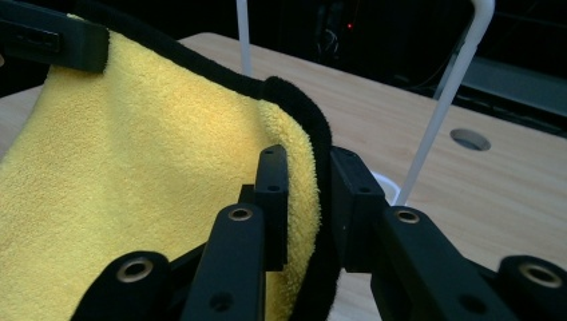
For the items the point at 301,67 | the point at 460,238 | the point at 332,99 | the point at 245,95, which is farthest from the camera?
the point at 301,67

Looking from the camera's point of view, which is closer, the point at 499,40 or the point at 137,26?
the point at 137,26

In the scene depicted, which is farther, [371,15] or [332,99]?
[371,15]

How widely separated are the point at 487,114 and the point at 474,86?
1.271 ft

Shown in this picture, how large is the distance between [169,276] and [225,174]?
2.46 inches

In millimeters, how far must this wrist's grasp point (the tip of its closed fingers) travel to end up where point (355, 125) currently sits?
294

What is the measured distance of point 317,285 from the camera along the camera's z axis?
0.276 feet

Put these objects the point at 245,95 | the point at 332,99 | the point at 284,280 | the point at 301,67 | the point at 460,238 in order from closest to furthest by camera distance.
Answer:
the point at 284,280
the point at 245,95
the point at 460,238
the point at 332,99
the point at 301,67

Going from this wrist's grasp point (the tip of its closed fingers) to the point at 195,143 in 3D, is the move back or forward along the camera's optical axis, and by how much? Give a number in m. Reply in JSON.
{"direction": "forward", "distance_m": 0.026}

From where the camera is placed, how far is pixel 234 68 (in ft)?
1.63

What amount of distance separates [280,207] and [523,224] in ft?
1.01

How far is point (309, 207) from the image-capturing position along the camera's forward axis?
3.55 inches

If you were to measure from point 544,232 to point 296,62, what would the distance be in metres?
0.43

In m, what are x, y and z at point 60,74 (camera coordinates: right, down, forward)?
(-0.113, -0.044, 0.146)

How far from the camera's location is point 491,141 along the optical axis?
37.8cm

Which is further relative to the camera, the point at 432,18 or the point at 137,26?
the point at 432,18

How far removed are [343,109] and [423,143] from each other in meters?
0.22

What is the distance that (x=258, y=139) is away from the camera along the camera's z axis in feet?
0.38

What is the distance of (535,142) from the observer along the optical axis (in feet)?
1.25

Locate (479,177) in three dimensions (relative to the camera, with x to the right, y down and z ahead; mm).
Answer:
(219, 19, 322)

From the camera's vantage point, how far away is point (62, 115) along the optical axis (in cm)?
14.5

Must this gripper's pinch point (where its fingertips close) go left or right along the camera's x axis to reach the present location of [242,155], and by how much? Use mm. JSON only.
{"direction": "left", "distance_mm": 25}

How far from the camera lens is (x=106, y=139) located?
0.479ft

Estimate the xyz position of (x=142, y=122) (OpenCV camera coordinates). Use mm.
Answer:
(-69, -19, 143)

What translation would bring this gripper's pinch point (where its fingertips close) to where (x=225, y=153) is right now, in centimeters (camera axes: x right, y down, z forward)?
(-3.4, -1.0, 1.5)

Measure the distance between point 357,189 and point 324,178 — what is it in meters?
0.02

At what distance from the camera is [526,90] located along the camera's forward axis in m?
1.31
